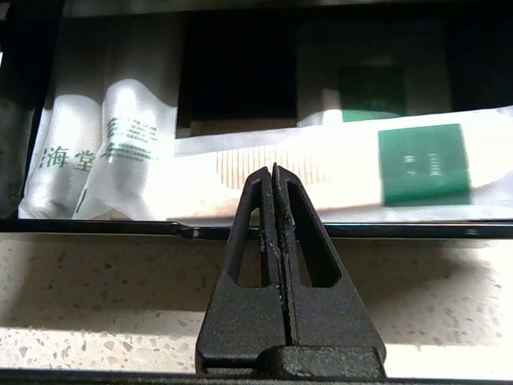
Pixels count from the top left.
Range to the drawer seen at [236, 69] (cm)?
16.0 centimeters
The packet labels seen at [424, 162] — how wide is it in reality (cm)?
2.8 centimeters
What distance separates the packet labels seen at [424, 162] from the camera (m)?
0.120 meters
